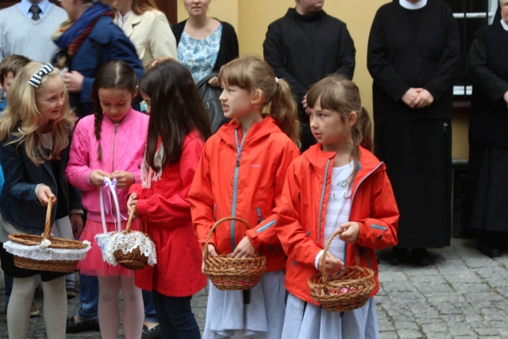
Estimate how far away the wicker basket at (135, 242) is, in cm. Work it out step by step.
Edge pixels: (129, 214), (156, 263)
Physical size ≈ 28.3 cm
Size in the image = √((156 − 129)² + (263 − 214)²) = 56 px
Focal length ≈ 1610 px
Distance = focal length × physical size / size in the image = 1610 × 28.3 / 56 = 813.6 cm
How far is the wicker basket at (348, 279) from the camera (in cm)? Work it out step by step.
Edge pixels: (358, 250), (327, 310)
Physical size ≈ 28.8 cm
Size in the image = √((358 − 327)² + (310 − 250)²) = 68 px
Distance = focal length × physical size / size in the image = 1610 × 28.8 / 68 = 681.9 cm
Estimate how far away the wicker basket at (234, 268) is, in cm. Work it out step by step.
Edge pixels: (234, 216), (234, 290)
Physical size ≈ 34.1 cm
Size in the image = 290 − 216 = 74 px
Distance = focal length × physical size / size in the image = 1610 × 34.1 / 74 = 741.9 cm
